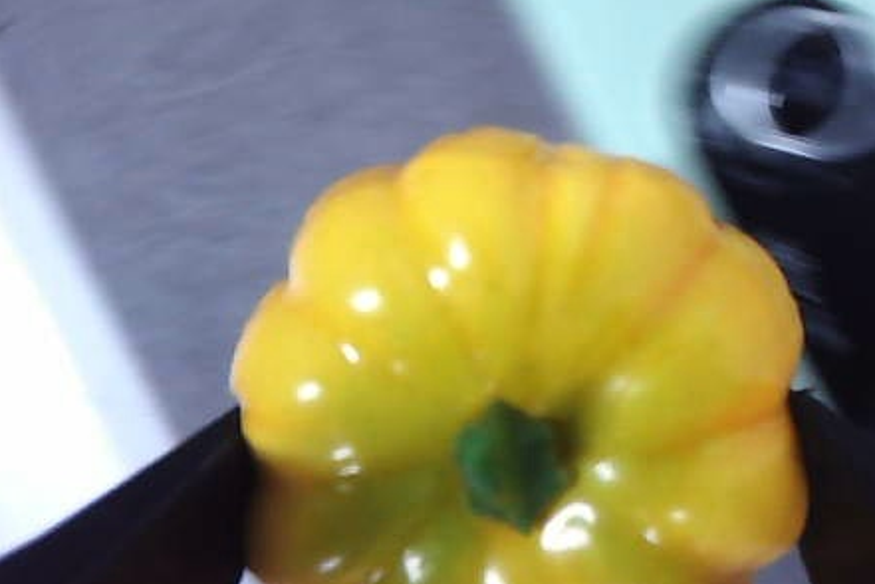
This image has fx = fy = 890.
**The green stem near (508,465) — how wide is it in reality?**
1.3 cm

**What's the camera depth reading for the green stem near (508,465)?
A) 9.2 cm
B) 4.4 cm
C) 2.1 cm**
A

